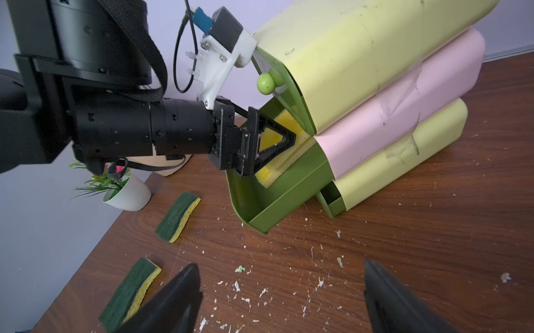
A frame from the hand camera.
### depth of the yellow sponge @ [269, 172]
About 297 mm from the camera.

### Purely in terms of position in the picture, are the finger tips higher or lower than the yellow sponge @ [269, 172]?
The finger tips are lower in the picture.

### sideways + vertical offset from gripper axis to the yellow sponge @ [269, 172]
It's 4 mm to the left and 55 mm down in the gripper's frame.

